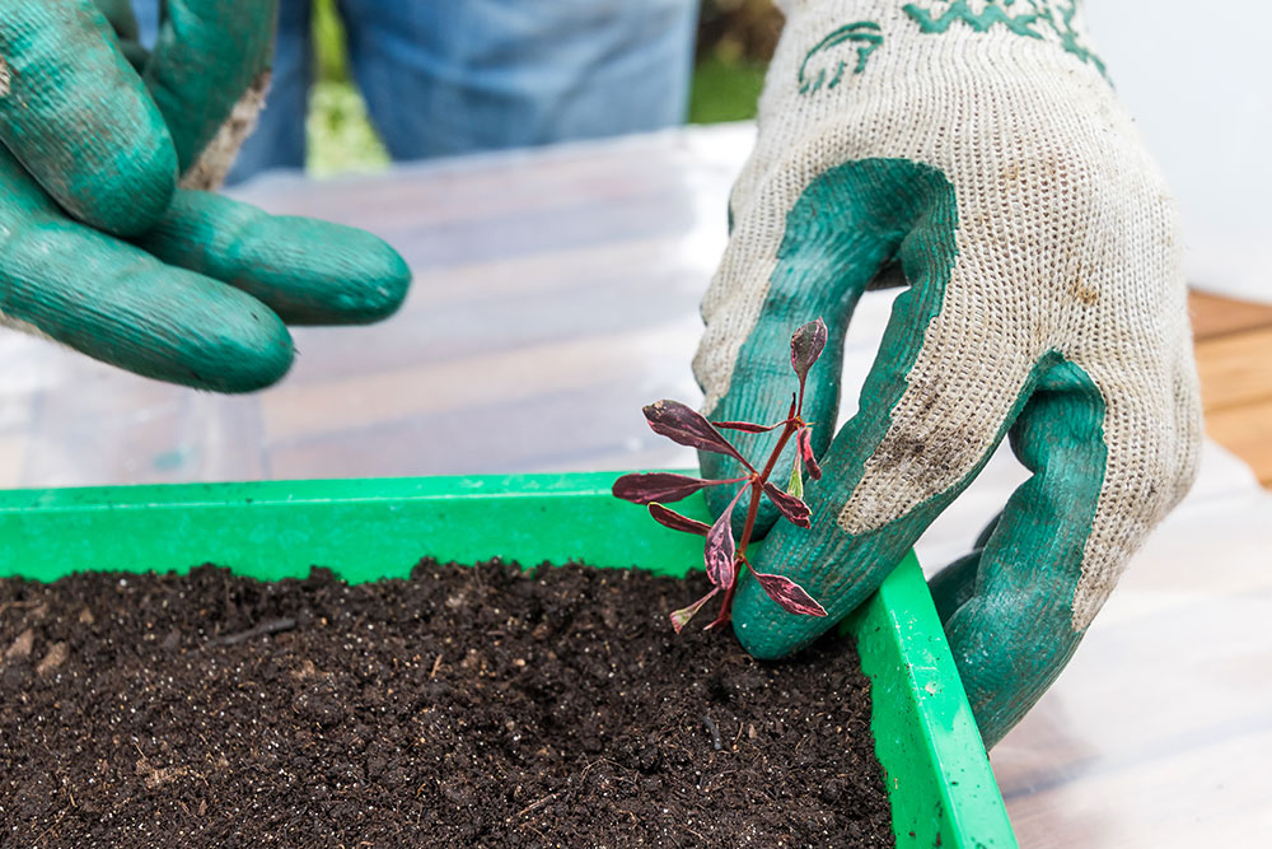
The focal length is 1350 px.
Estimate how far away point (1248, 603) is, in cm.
41.5
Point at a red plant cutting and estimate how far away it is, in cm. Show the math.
Location: (754, 479)
Opposite edges: (709, 626), (803, 326)
Size in pixels = √((803 - 709)² + (626 - 326)²) = 314 px
True size ≈ 6.9 cm
Depth = focal length · true size / size in pixels = 1350 · 6.9 / 314 = 29.7 cm
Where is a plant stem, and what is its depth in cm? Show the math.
Location: (753, 513)
Opposite edges: (718, 623), (789, 419)
Size in pixels = √((789 - 718)² + (623 - 419)²) = 216 px
True size ≈ 4.9 cm
Depth = focal length · true size / size in pixels = 1350 · 4.9 / 216 = 30.6 cm
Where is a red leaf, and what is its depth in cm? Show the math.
Location: (658, 486)
Opposite edges: (615, 489), (723, 481)
Size in pixels = √((723 - 615)² + (489 - 481)²) = 108 px
True size ≈ 2.4 cm
Depth = focal length · true size / size in pixels = 1350 · 2.4 / 108 = 30.0 cm
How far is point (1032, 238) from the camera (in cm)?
31.3
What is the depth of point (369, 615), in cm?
35.7
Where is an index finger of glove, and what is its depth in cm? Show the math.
Location: (893, 441)
Opposite edges: (790, 651), (977, 250)
Size in pixels = √((977 - 790)² + (651 - 250)²) = 442 px
True size ≈ 10.3 cm
Depth = focal length · true size / size in pixels = 1350 · 10.3 / 442 = 31.5 cm
